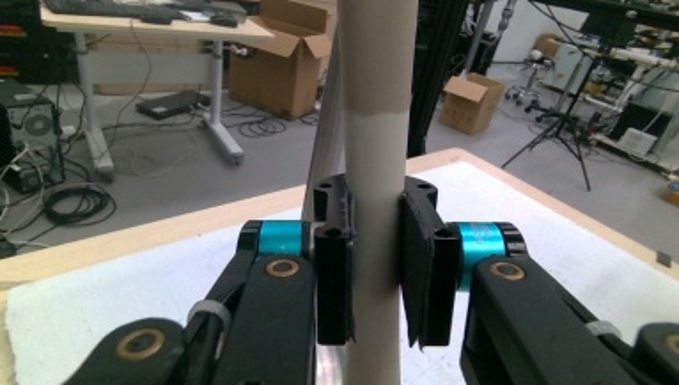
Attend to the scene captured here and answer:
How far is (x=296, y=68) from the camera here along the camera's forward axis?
2388 mm

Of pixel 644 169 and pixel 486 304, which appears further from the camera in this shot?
pixel 644 169

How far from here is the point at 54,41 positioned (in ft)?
7.176

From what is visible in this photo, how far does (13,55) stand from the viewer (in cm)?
211.1

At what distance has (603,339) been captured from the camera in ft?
0.200

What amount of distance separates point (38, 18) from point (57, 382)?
101.62 inches

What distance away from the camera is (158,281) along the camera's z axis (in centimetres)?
41.0

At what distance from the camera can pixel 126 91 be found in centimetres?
234.8

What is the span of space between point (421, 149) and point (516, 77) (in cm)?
384.3

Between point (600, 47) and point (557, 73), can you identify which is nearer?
point (600, 47)

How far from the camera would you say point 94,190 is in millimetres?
1522

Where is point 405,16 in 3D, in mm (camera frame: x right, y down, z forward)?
(13, -36, 77)

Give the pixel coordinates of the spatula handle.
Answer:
(376,110)

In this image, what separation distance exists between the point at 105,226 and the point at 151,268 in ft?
3.774

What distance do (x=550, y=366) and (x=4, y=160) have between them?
1779 millimetres

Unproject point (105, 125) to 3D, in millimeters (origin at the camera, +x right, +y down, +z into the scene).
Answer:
(-1251, -360, 2017)

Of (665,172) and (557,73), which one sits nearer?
(665,172)

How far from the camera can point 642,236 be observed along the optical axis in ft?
7.157
